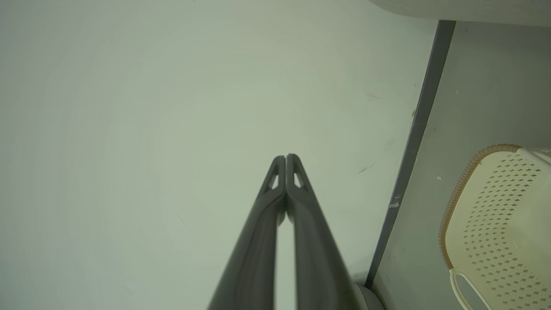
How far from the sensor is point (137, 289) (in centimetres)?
94.3

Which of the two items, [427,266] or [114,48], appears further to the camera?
[427,266]

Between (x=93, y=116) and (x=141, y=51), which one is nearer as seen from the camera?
(x=141, y=51)

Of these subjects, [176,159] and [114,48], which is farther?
[176,159]

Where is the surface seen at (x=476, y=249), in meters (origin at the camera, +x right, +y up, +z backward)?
(0.385, -0.183, -0.395)

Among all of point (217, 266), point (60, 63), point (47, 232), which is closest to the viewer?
point (60, 63)

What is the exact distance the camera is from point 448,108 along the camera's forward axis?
516 millimetres

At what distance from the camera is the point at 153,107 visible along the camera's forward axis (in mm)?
493

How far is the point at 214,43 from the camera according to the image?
43.6 cm

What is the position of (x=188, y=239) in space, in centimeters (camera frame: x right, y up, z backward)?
(-31.8, -31.1, -78.0)

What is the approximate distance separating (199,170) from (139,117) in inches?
8.10

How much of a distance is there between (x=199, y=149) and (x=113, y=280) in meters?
0.790

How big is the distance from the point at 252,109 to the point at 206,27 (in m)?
0.196

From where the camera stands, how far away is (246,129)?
22.01 inches

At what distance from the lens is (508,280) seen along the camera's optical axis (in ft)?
1.173

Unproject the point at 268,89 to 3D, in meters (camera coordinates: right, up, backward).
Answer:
(-0.016, 0.153, -0.506)

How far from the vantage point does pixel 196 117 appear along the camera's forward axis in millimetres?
524

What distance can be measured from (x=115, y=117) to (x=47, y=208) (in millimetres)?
411

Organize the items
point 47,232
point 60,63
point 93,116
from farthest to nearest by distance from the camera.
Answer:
point 47,232 → point 93,116 → point 60,63

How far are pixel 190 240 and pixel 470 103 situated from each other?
92.1cm

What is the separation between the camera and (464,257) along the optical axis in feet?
1.302

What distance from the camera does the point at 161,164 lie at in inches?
22.94

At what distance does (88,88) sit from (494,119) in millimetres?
842
